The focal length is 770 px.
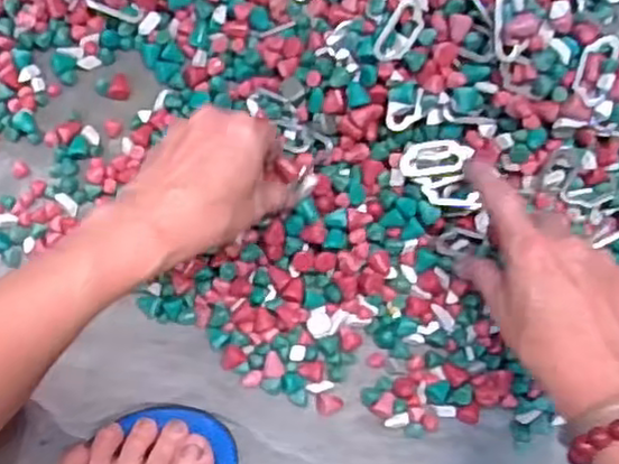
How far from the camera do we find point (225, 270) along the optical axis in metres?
0.496

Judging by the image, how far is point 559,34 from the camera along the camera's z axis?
462 mm

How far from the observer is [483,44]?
47.2 cm

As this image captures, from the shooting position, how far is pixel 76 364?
47.1cm

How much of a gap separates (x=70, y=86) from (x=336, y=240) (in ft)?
0.675

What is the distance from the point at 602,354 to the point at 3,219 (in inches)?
14.46

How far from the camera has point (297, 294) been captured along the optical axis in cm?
50.4

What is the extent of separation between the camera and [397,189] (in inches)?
20.05

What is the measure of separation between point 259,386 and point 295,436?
40mm

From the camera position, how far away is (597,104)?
47.5 cm

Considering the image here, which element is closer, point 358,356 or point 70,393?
point 70,393

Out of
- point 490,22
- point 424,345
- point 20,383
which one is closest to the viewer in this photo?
point 20,383

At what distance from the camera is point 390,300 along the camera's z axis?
509 mm

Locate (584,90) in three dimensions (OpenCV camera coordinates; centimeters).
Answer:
(15.6, -8.1, 46.8)

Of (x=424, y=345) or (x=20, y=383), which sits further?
(x=424, y=345)

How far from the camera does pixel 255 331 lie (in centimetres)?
50.1

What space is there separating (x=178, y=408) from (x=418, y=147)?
22.6cm

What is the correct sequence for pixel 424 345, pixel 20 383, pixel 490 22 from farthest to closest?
pixel 424 345 → pixel 490 22 → pixel 20 383

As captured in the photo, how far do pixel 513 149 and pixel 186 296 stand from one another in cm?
22.1

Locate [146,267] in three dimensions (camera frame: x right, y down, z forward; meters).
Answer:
(-0.079, 0.017, 0.369)

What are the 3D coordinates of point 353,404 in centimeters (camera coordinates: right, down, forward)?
(2.8, 11.3, 50.9)

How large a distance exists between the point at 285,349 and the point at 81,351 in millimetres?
130
